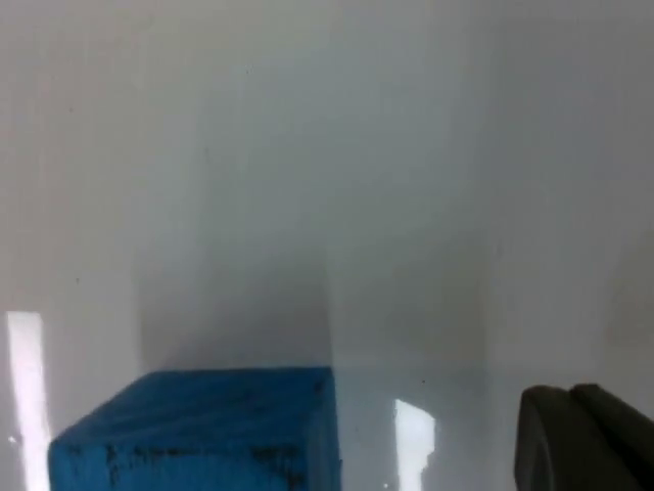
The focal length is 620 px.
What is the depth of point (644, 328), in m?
0.146
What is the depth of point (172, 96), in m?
0.158
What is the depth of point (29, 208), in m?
0.167
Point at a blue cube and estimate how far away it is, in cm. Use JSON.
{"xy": [230, 430], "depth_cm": 11.8}
